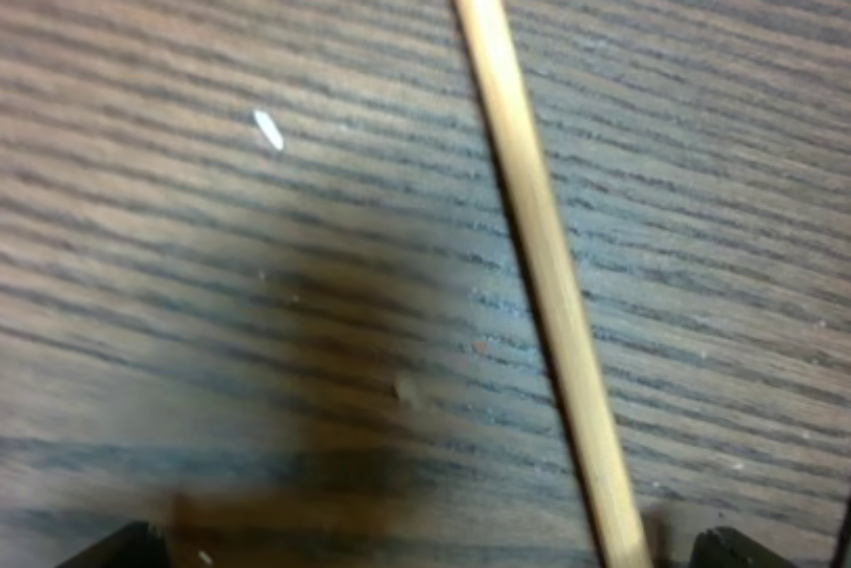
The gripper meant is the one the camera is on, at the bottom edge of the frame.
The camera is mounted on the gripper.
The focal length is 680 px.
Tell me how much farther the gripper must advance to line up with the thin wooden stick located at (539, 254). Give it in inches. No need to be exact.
Looks like 1 in.
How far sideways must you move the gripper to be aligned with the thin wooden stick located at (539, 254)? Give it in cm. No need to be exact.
I'd say 2 cm right.
